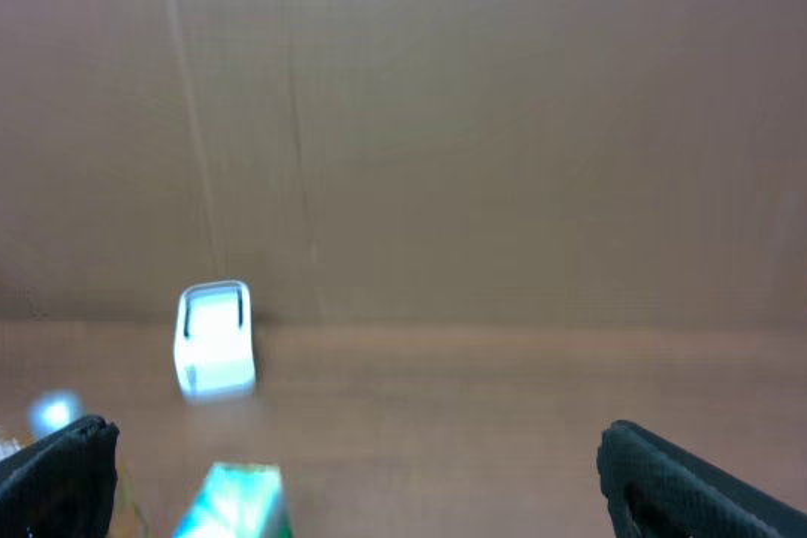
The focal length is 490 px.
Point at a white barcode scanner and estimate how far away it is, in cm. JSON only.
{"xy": [212, 331], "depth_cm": 58.2}
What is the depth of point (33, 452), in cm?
7.3
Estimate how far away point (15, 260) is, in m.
0.768
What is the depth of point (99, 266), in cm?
74.6
